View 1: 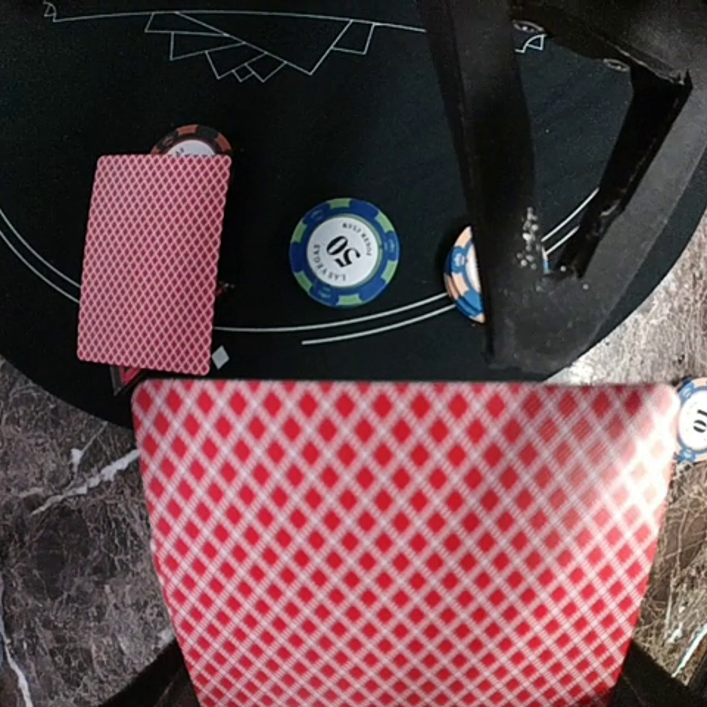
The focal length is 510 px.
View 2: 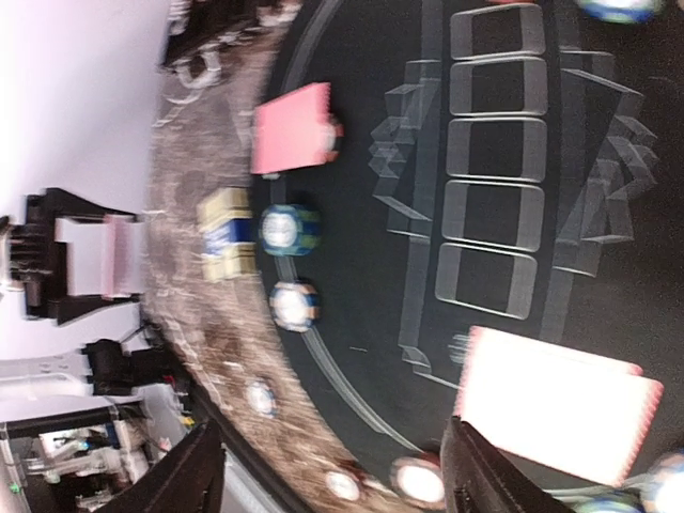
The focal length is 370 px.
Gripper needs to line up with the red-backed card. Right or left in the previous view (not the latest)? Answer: Left
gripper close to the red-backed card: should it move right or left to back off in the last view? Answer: Left
